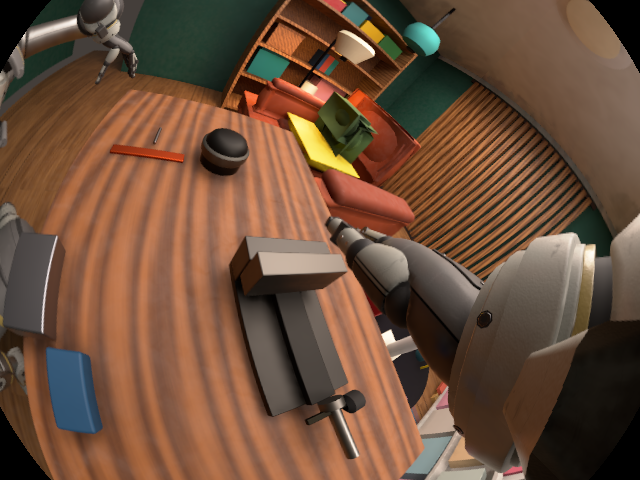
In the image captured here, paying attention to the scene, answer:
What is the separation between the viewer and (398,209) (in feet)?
3.60

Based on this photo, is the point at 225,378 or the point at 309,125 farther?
the point at 309,125

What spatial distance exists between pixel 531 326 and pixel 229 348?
13.36 inches

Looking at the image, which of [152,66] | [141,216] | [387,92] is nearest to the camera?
[141,216]

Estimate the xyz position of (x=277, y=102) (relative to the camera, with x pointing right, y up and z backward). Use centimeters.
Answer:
(-35.9, 116.1, -156.0)

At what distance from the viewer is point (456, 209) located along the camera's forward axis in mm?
2697

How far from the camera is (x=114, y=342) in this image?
17.1 cm

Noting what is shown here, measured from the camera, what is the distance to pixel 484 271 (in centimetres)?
233.0

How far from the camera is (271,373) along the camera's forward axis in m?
0.27

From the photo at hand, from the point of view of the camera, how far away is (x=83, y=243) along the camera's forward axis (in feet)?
0.64

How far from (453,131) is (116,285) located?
3864 millimetres

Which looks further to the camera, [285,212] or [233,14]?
[233,14]

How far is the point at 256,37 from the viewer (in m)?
1.69

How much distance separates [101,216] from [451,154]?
368.1 cm

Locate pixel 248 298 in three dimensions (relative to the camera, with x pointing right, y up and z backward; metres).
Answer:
(-0.114, -0.094, -0.327)

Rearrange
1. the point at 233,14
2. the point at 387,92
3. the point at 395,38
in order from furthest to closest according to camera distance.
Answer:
the point at 387,92, the point at 395,38, the point at 233,14

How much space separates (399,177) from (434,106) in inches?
60.00

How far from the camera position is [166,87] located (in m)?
1.81

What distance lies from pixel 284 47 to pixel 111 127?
8.210 ft

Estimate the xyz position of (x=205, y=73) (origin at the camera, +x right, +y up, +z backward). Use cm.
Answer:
(-163.0, 237.1, -214.8)

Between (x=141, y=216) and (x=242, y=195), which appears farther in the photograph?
(x=242, y=195)

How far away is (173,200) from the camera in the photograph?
350mm

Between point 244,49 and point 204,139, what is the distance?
3.02m
